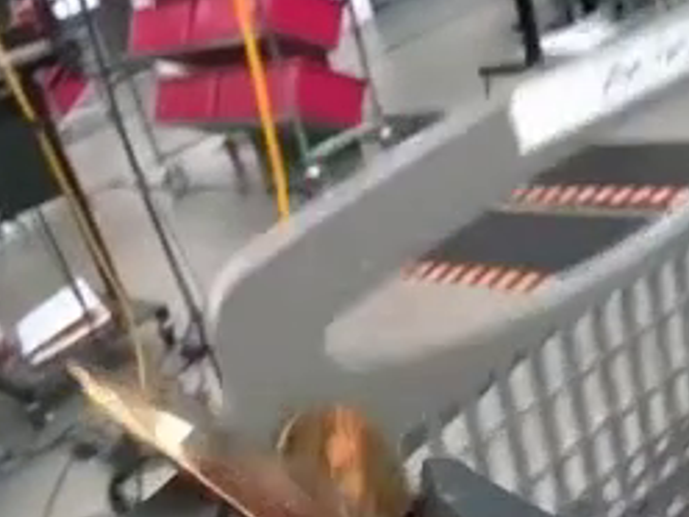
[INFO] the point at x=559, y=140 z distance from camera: 0.20 m.
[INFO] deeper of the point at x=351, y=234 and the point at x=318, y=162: The point at x=318, y=162.
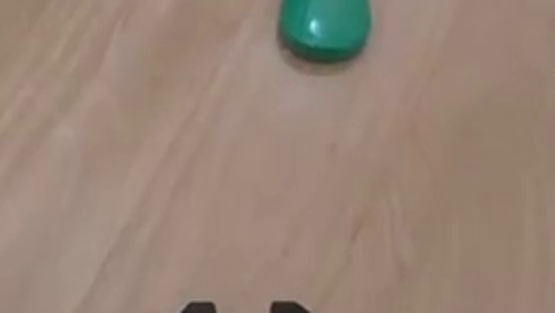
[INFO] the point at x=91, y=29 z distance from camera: 0.17 m.
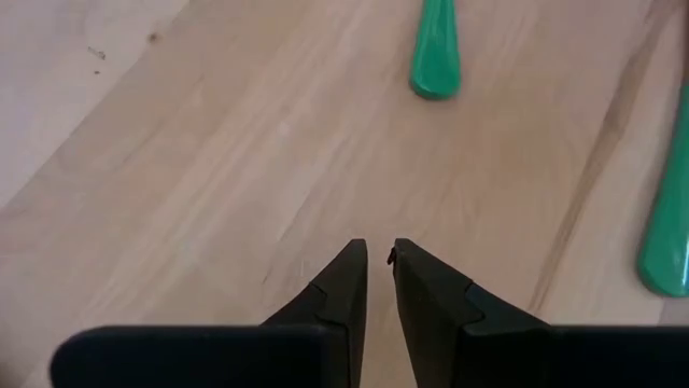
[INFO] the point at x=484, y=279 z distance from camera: 0.14 m.
